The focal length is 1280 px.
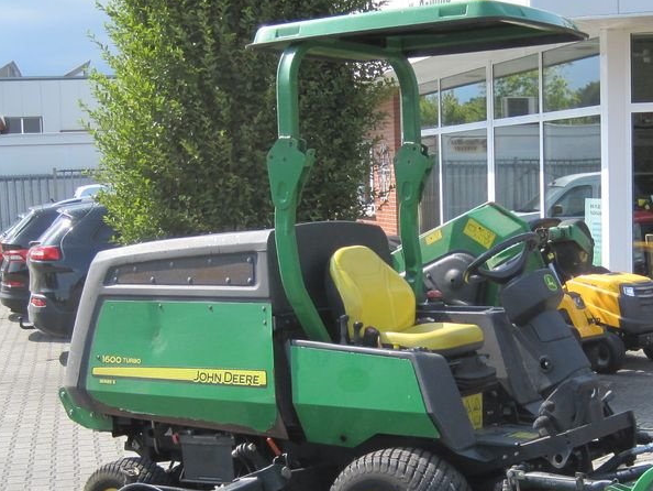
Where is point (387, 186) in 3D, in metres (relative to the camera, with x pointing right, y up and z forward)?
(0.54, 0.51, 11.28)

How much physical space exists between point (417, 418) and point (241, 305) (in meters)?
1.03

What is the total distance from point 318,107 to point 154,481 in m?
4.57

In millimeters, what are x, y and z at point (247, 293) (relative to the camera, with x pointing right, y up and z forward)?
(-357, -221, 5929)

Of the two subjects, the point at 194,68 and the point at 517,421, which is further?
the point at 194,68

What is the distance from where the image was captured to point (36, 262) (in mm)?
14124

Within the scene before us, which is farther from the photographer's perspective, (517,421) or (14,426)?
(14,426)

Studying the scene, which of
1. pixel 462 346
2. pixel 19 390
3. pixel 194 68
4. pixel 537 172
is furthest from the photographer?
pixel 537 172

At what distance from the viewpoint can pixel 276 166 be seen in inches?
230

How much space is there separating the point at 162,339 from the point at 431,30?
195 cm

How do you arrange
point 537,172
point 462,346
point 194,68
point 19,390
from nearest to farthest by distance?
point 462,346
point 194,68
point 19,390
point 537,172

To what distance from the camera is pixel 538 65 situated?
1504 centimetres

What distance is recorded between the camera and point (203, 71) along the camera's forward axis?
33.1 feet

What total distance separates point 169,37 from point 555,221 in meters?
3.41

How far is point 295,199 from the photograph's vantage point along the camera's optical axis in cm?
580

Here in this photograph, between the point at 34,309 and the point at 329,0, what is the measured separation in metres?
5.39

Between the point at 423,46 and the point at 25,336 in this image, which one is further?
the point at 25,336

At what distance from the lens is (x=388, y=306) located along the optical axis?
6.03 meters

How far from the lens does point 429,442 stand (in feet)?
18.3

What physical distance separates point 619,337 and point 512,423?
17.7 feet

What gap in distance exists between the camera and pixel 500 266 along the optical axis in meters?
7.00

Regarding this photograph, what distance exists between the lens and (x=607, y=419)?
581 centimetres

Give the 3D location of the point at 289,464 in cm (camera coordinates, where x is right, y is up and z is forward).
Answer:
(-18, -105, 616)
